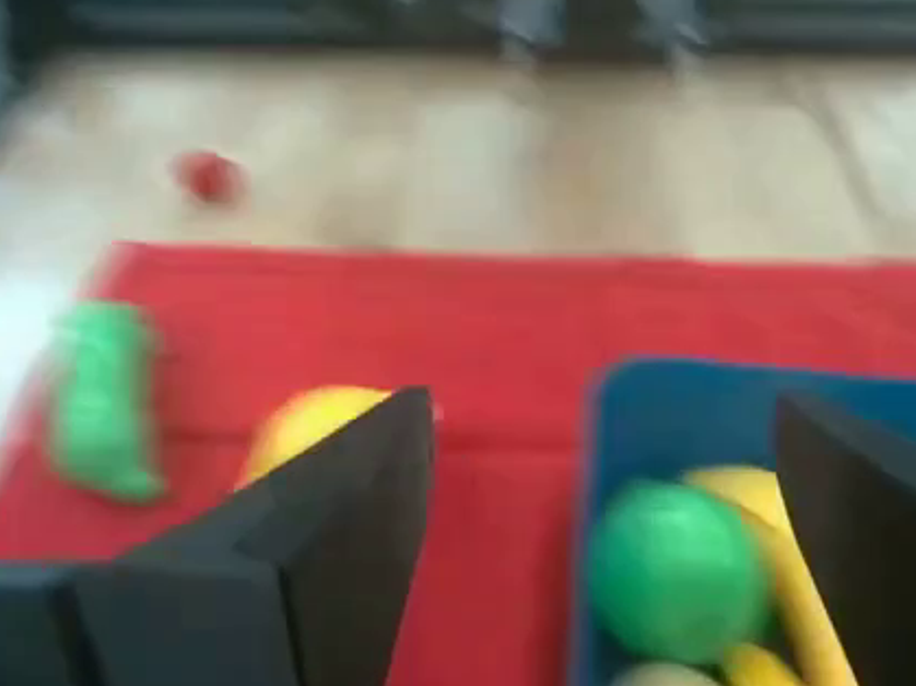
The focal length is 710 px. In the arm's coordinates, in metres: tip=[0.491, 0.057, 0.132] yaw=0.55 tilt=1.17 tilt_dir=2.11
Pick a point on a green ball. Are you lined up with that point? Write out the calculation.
Green ball: at (678, 575)
Going straight down, the gripper lands: below the image
Gap right in the image ~ 0.032 m
Gap up in the image ~ 0.023 m
Image right, in the arm's axes = (cos(yaw), sin(yaw)) = (cos(0.55), sin(0.55)) = (0.853, 0.523)
Image up, in the arm's axes = (-sin(yaw), cos(yaw)) = (-0.523, 0.853)
Move = gap right * image right + gap up * image up = 0.032 * (0.853, 0.523) + 0.023 * (-0.523, 0.853) = (0.015, 0.036) m
New position = tip + move = (0.491, 0.057) + (0.015, 0.036) = (0.506, 0.093) m
Distance to move = sqrt(0.015**2 + 0.036**2) = 0.039 m
Lined up (within 0.02 m)? 0.039 >= 0.02, so no
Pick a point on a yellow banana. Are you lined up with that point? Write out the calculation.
Yellow banana: at (742, 486)
Going straight down, the gripper lands: below the image
Gap right in the image ~ 0.058 m
Gap up in the image ~ 0.056 m
Image right, in the arm's axes = (cos(yaw), sin(yaw)) = (cos(0.55), sin(0.55)) = (0.853, 0.523)
Image up, in the arm's axes = (-sin(yaw), cos(yaw)) = (-0.523, 0.853)
Move = gap right * image right + gap up * image up = 0.058 * (0.853, 0.523) + 0.056 * (-0.523, 0.853) = (0.020, 0.078) m
New position = tip + move = (0.491, 0.057) + (0.020, 0.078) = (0.511, 0.135) m
Distance to move = sqrt(0.020**2 + 0.078**2) = 0.081 m
Lined up (within 0.02 m)? 0.081 >= 0.02, so no
